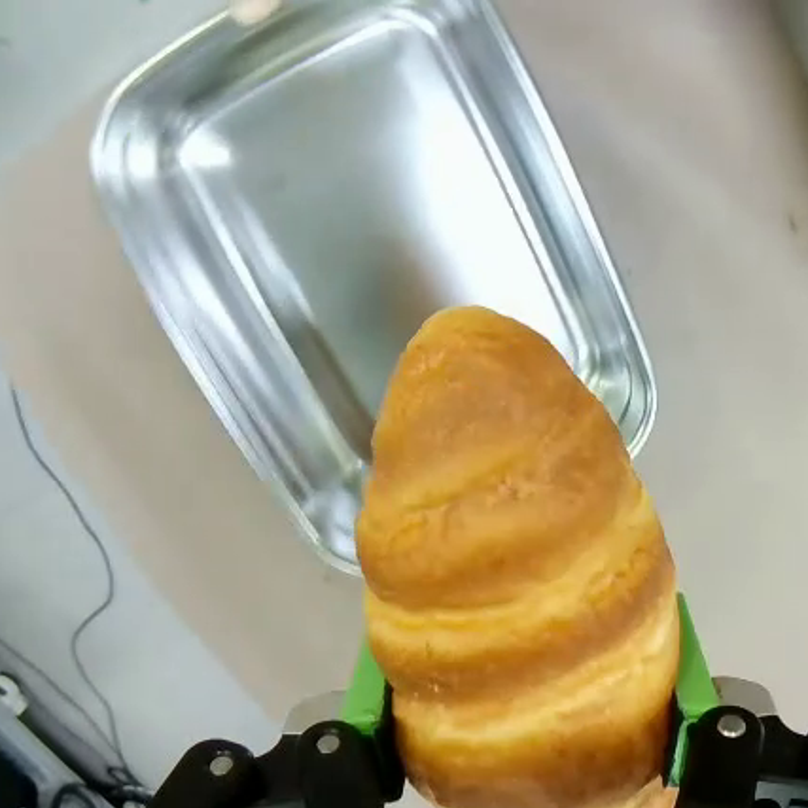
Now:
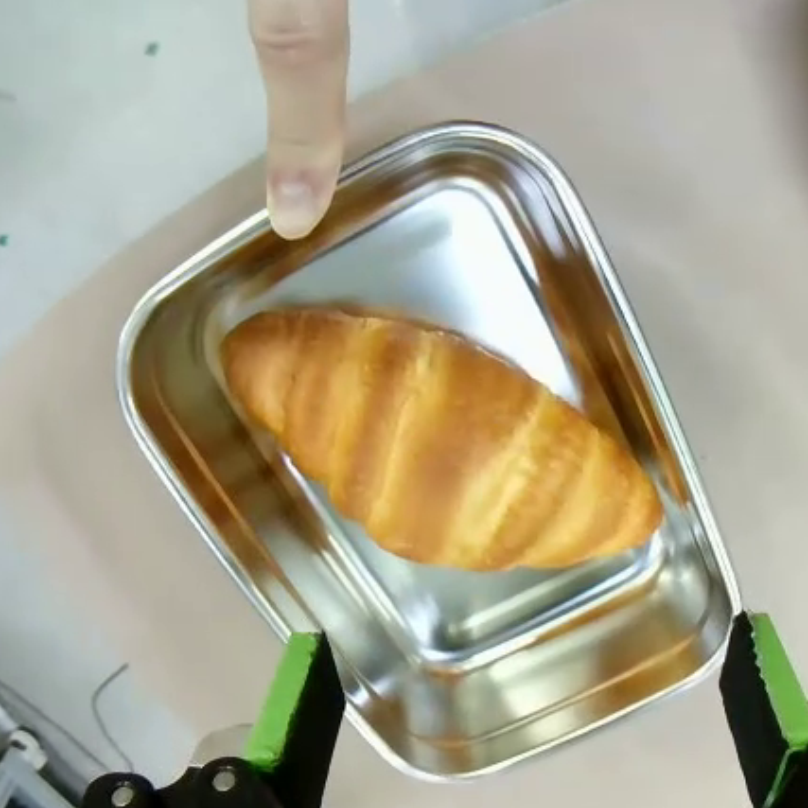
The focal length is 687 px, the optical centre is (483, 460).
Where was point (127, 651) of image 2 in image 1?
[83, 472]
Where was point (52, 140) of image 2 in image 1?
[44, 83]
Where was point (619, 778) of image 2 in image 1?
hidden
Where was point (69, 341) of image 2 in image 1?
[53, 165]
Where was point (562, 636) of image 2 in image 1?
hidden
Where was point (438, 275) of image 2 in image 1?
[379, 93]
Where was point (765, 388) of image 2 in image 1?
[687, 210]
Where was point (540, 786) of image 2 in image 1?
hidden
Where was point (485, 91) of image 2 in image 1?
out of view
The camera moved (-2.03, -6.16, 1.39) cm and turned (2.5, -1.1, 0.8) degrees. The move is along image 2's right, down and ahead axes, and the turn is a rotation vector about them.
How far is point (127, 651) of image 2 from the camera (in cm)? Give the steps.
In image 1: (83, 472)
Lens distortion: too large to triangulate
Estimated depth ≈ 25.7 cm
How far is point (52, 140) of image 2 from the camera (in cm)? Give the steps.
In image 1: (44, 83)
Lens distortion: too large to triangulate
Estimated depth ≈ 94.0 cm
